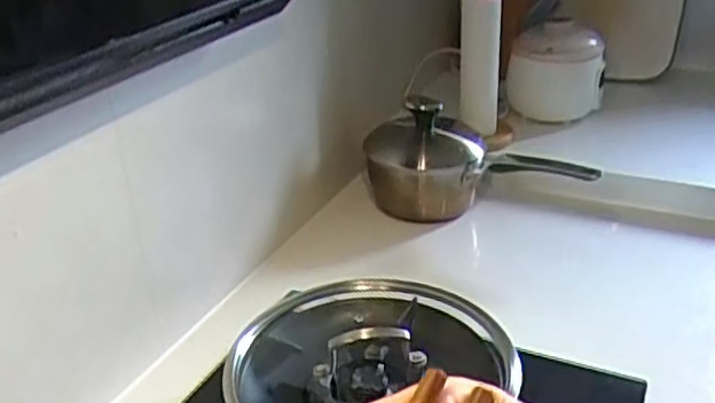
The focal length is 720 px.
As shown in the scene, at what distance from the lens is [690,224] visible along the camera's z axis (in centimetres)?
119.2

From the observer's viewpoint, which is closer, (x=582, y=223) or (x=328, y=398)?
(x=328, y=398)

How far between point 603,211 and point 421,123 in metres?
0.34

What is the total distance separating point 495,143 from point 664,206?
0.30 meters

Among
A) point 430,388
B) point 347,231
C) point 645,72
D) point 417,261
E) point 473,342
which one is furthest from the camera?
point 645,72

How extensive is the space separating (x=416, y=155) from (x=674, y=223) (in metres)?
0.45

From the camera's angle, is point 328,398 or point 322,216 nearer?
point 328,398

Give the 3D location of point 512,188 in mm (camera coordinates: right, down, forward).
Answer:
(247, -21, 1145)

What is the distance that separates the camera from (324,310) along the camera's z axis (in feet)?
2.76

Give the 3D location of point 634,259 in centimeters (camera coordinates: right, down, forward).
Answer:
(42.7, 8.9, 111.2)

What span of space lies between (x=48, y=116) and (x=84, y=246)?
0.13m

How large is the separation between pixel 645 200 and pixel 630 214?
0.04 m

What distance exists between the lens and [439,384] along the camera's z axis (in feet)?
0.90

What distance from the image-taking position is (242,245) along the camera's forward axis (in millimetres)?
1307

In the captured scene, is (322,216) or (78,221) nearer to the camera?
(78,221)

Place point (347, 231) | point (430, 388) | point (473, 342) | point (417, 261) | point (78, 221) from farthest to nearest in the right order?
point (347, 231)
point (417, 261)
point (473, 342)
point (78, 221)
point (430, 388)

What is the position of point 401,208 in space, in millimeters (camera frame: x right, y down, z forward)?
(70, 12, 1142)

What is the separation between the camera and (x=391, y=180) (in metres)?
1.07

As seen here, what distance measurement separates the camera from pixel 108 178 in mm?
717

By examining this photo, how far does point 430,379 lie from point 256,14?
0.68 meters

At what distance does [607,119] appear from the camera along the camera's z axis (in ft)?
4.59

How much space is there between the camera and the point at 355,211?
1201mm

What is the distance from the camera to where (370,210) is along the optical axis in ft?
3.90
